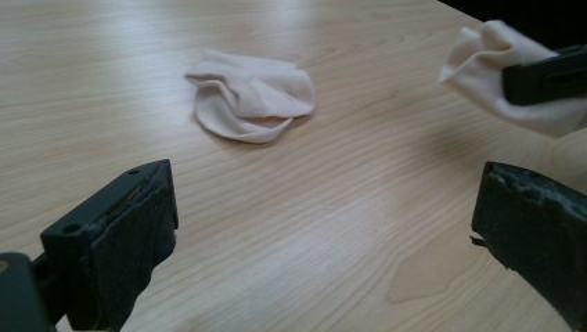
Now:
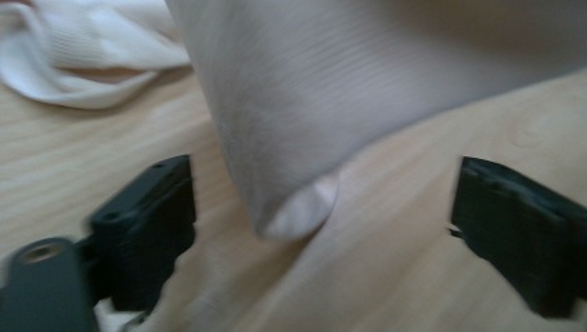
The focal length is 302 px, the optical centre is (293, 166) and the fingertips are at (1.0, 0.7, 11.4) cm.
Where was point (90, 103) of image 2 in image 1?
[259, 139]
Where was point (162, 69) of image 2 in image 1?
[295, 117]
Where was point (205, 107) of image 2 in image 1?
[323, 141]
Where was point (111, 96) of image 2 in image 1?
[270, 134]
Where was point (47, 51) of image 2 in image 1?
[235, 108]
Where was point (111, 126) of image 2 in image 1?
[270, 154]
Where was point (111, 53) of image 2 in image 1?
[269, 107]
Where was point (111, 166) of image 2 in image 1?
[277, 178]
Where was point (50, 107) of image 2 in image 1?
[233, 142]
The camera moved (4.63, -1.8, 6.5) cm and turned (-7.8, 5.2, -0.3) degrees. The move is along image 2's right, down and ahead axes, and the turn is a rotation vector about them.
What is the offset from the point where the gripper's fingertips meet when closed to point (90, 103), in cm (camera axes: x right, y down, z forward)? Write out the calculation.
Match in image 1: (259, 139)
Lens distortion: small
Without the rotation = (259, 139) rotated by (7.8, -5.2, 0.3) degrees = (230, 96)
Disparity in x = 230 − 90 = 140 px
Pixels from centre = 230 − 293 = -63 px
Depth = (focal length × move right − pixels from centre × move ahead) / disparity = (302 × 4.63 − (-63) × 6.5) / 140 = (1398.26 − (-409.5)) / 140 = 1807.76 / 140 = 12.9 cm
Right of the camera = (x − centre x) × depth / focal length = (90 − 293) × 12.9 / 302 = -8.7 cm
Down from the camera = (y − centre y) × depth / focal length = (103 − 166) × 12.9 / 302 = -2.7 cm
From the fingertips = (right, down, depth) − fingertips = (-8.7, -2.7, 12.9) − (1.0, 0.7, 11.4) = (-9.7, -3.4, 1.5) cm
Would closing now pinch that exact spot? no
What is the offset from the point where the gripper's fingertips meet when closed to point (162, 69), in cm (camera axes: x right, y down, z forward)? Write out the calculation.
Match in image 1: (295, 117)
Lens distortion: small
Without the rotation = (295, 117) rotated by (7.8, -5.2, 0.3) degrees = (267, 73)
Disparity in x = 267 − 162 = 105 px
Pixels from centre = 267 − 293 = -26 px
Depth = (focal length × move right − pixels from centre × move ahead) / disparity = (302 × 4.63 − (-26) × 6.5) / 105 = (1398.26 − (-169)) / 105 = 1567.26 / 105 = 14.9 cm
Right of the camera = (x − centre x) × depth / focal length = (162 − 293) × 14.9 / 302 = -6.5 cm
Down from the camera = (y − centre y) × depth / focal length = (69 − 166) × 14.9 / 302 = -4.8 cm
From the fingertips = (right, down, depth) − fingertips = (-6.5, -4.8, 14.9) − (1.0, 0.7, 11.4) = (-7.5, -5.5, 3.5) cm
Would closing now pinch that exact spot? no
